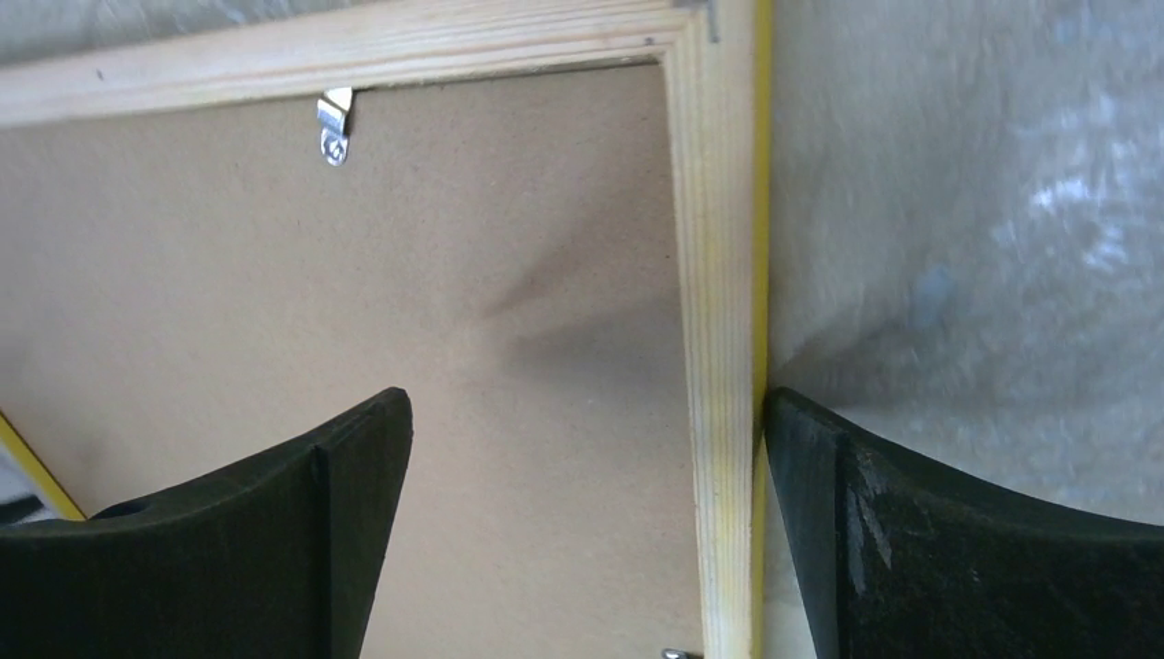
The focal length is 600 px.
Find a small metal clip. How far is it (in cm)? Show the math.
Pixel: (332, 106)
Edge pixels: (329, 162), (336, 88)
Apparent size = sqrt((336 - 329)**2 + (162 - 88)**2) = 74 px
True size ~ 2.0 cm
Depth = focal length * true size / apparent size = 600 * 2.0 / 74 = 16.2 cm
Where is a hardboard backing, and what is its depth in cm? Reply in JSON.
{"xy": [240, 284], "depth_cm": 20.5}
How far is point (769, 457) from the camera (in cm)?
14.6
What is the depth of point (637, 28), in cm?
11.2
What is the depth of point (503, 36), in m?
0.123
